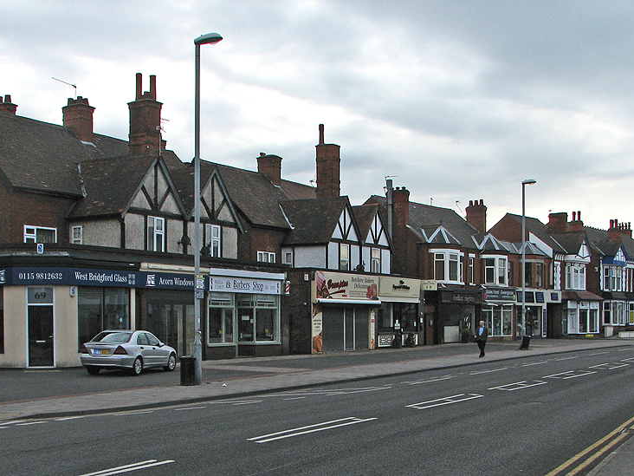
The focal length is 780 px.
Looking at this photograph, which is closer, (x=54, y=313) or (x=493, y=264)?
(x=54, y=313)

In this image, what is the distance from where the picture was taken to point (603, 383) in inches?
918

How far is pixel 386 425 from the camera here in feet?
46.0

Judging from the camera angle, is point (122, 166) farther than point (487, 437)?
Yes

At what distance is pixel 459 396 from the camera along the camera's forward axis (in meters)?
19.5

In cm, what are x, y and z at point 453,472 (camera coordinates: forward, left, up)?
(981, -171, -295)

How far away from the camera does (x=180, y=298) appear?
108 feet

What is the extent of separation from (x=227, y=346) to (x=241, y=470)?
2600cm

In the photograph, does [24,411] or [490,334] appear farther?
[490,334]

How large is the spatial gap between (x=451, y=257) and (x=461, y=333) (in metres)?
5.33

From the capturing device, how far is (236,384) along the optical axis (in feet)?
74.7

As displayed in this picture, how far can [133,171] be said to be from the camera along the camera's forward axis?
1352 inches

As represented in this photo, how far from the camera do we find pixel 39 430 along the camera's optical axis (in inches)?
535

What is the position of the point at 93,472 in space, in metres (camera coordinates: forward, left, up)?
(9.52, 2.74, -2.86)

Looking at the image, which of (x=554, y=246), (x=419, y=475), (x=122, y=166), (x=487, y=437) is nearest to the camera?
(x=419, y=475)

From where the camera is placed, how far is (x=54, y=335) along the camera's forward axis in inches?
1096

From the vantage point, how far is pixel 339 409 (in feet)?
54.4

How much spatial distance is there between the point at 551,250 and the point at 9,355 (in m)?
49.2

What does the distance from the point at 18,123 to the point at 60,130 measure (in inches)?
105

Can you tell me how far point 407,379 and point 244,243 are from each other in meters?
18.3

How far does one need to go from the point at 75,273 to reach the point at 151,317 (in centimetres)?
436

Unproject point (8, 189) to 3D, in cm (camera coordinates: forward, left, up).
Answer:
(3187, 1266, 199)

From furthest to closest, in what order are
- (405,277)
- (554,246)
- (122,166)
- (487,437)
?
(554,246)
(405,277)
(122,166)
(487,437)
